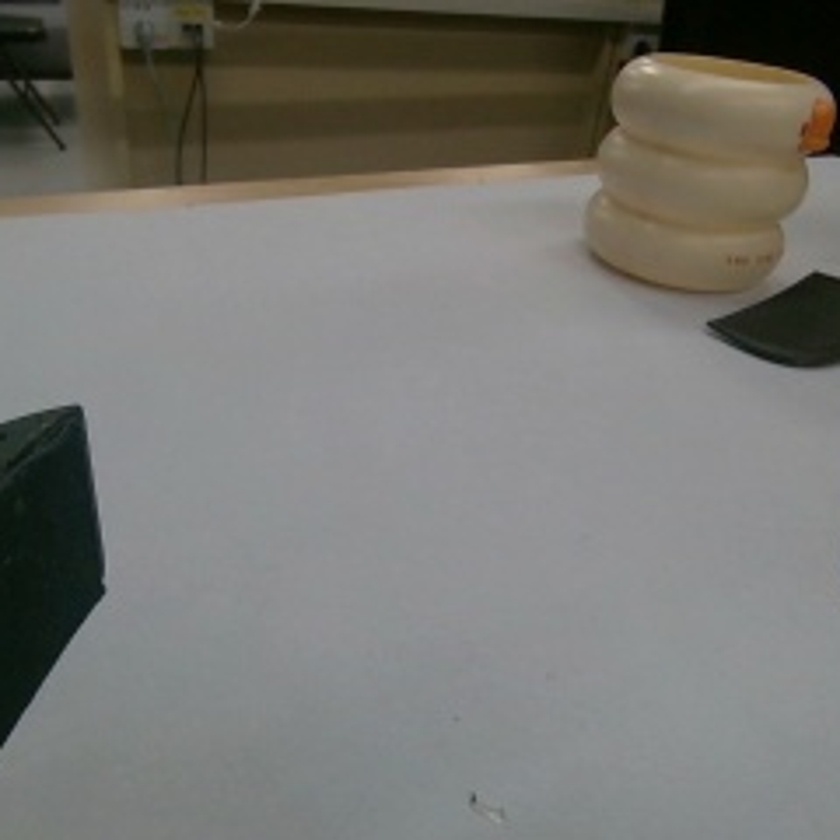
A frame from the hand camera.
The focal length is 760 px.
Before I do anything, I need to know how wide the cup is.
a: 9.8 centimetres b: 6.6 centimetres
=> a
